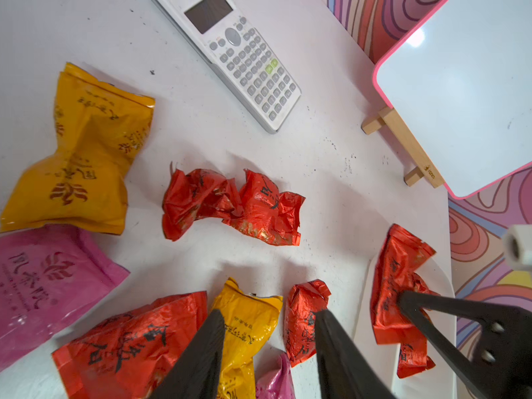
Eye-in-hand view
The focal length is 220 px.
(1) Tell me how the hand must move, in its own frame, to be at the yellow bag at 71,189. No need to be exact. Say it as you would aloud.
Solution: Left: eleven centimetres / up: four centimetres / forward: five centimetres
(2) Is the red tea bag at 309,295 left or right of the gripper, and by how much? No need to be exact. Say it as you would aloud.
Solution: Right: four centimetres
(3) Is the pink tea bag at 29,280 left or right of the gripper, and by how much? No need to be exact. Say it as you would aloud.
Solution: Left: thirteen centimetres
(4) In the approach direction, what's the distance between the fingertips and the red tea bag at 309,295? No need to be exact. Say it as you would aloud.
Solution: Ten centimetres
